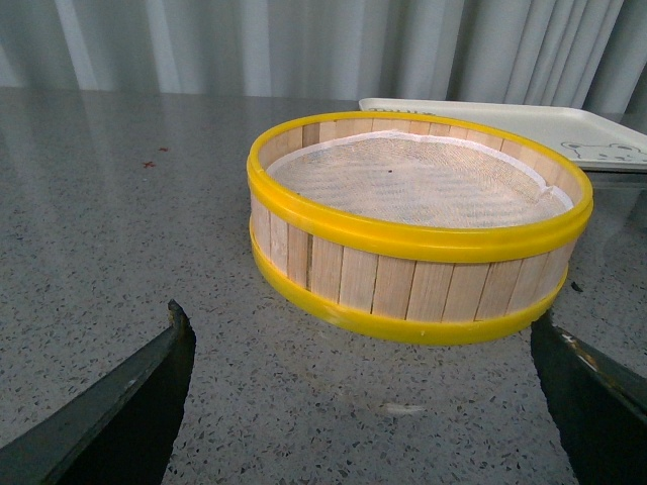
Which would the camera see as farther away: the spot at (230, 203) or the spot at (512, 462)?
The spot at (230, 203).
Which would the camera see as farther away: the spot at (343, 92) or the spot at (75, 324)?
The spot at (343, 92).
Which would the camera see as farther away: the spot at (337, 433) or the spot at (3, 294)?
The spot at (3, 294).
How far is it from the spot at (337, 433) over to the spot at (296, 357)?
4.5 centimetres.
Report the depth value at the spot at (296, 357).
19.8 centimetres.
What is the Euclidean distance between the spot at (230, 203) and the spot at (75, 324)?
16.2 centimetres.
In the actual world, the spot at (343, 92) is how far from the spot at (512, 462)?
67.4 centimetres.
